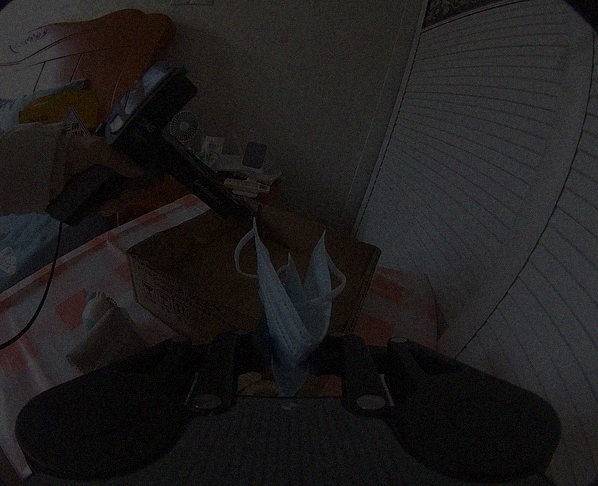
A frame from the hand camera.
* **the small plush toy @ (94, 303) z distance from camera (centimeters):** 24.2
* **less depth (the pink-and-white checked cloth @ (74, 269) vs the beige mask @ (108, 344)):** beige mask
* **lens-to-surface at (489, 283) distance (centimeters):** 29.9
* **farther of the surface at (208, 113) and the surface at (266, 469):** surface at (208, 113)
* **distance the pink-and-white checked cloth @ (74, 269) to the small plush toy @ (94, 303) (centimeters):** 14.2
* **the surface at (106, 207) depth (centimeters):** 22.7
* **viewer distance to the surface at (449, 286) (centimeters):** 44.5
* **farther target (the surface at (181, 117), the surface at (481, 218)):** surface at (181, 117)
